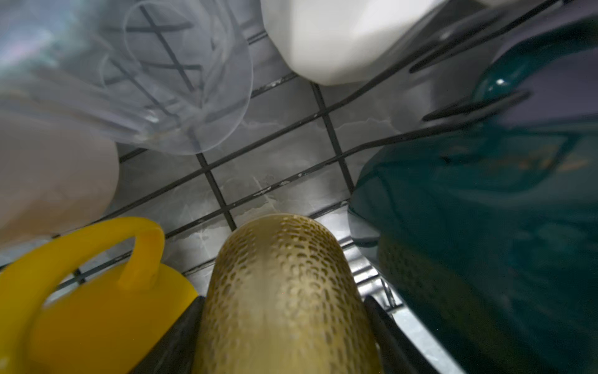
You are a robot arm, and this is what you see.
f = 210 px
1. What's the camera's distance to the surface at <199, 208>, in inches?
About 5.7 inches.
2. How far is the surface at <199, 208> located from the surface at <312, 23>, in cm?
Close to 12.1 centimetres.
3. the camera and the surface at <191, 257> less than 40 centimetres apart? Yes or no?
Yes.
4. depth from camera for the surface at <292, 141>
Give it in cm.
About 13.6 centimetres from the camera.
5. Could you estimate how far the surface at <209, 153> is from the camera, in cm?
About 13.8 centimetres.
